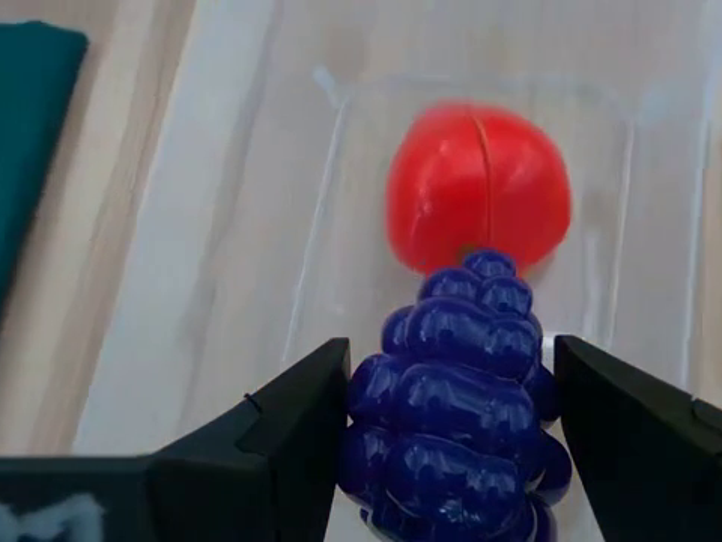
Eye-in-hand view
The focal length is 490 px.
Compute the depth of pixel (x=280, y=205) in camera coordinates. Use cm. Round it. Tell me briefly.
Pixel (x=280, y=205) lies at roughly 22cm from the camera.
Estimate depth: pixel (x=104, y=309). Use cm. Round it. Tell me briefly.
From the lens, pixel (x=104, y=309) is about 24cm away.
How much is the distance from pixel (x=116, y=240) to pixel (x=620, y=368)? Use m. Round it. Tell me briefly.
The distance separating pixel (x=116, y=240) and pixel (x=620, y=368) is roughly 0.23m.
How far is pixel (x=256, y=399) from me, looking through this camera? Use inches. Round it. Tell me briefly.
The z-distance from the camera to pixel (x=256, y=399) is 3in.
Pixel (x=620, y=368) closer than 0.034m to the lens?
No.
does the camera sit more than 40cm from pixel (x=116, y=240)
No.
